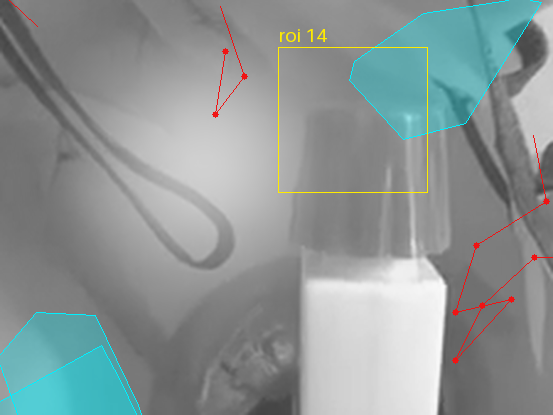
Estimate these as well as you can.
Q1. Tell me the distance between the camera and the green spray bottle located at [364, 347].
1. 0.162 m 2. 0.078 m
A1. 2

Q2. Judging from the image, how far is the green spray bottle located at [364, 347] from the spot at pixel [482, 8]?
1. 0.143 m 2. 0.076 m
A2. 2

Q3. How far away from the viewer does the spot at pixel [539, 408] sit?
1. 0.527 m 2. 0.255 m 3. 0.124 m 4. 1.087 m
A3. 3

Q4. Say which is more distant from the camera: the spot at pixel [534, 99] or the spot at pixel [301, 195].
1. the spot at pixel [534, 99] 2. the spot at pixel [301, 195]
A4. 1

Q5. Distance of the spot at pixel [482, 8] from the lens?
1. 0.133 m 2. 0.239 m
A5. 1

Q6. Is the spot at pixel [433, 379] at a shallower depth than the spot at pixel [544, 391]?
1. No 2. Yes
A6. 2

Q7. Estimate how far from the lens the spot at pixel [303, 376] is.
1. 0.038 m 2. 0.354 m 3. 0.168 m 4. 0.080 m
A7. 4

